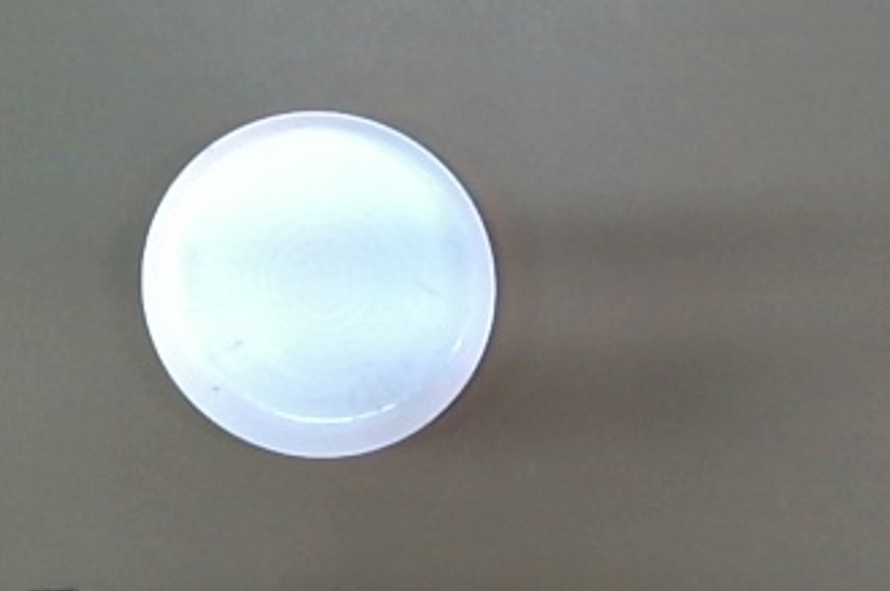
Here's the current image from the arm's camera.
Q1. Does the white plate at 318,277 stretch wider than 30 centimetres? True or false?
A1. False.

